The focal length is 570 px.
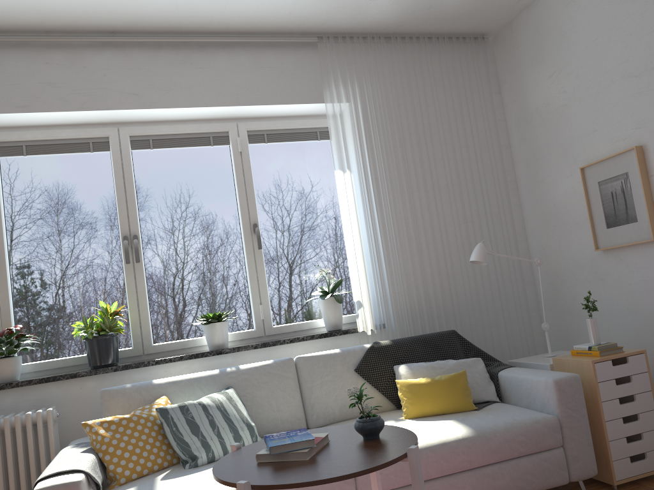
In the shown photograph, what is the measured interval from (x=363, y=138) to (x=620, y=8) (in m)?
1.63

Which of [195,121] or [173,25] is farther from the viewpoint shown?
[195,121]

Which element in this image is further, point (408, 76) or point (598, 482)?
point (408, 76)

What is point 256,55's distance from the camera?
371 centimetres

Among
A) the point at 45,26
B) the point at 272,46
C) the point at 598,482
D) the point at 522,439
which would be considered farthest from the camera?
the point at 272,46

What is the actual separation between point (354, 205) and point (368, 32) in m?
1.22

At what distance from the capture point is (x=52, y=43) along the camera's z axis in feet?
11.0

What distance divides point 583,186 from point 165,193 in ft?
8.63

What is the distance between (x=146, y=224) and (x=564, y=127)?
275 cm

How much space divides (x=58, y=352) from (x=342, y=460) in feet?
8.08

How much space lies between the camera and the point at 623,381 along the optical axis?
307 centimetres

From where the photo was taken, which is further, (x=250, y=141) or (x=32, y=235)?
(x=250, y=141)

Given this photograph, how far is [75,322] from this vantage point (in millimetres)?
3429

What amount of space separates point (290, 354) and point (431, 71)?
2.18m

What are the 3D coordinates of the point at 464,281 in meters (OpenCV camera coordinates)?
(0.94, 0.18, 3.85)

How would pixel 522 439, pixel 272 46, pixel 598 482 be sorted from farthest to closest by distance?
pixel 272 46
pixel 598 482
pixel 522 439

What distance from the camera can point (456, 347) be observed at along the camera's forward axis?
3.44 m

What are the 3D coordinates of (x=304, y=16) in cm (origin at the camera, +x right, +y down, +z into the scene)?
(-14, -149, 354)

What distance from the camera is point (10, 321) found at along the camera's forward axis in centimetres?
330

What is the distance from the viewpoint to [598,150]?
134 inches

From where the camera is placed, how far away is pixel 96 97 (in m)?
3.39

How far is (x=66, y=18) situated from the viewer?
319cm

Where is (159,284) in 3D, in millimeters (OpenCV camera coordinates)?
(-1065, 191, 3597)
